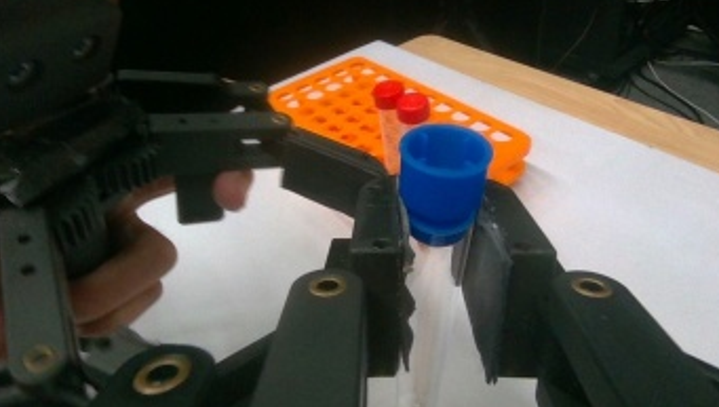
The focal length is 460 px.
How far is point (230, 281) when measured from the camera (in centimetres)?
34.9

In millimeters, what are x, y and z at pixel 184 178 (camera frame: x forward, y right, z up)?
(172, -64, 9)

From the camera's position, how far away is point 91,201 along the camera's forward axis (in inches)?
5.75

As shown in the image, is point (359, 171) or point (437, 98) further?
point (437, 98)

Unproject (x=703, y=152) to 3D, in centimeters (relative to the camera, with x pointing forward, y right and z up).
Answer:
(40.4, 32.1, 4.7)

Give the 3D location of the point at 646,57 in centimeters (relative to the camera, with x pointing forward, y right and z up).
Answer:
(165.5, 109.1, 55.3)

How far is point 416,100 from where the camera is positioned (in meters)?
0.276

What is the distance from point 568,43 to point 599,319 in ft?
5.425

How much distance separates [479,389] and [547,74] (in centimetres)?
42.6

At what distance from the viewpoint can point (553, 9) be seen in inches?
56.41

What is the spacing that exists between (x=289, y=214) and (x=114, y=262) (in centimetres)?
22.1

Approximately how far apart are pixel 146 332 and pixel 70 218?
0.704ft

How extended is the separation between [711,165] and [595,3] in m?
1.188

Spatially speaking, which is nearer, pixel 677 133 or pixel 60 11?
pixel 60 11

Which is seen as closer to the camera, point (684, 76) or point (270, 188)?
point (270, 188)

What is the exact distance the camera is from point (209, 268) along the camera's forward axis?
36.2 centimetres

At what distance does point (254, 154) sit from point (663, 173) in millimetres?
349

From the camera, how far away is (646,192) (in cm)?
35.0

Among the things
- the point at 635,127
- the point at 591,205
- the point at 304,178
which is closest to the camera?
the point at 304,178

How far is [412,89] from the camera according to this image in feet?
1.442

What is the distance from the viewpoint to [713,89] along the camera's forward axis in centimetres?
151.1

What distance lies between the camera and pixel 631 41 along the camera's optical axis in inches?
62.34

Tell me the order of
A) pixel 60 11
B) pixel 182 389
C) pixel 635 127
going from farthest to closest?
pixel 635 127
pixel 60 11
pixel 182 389
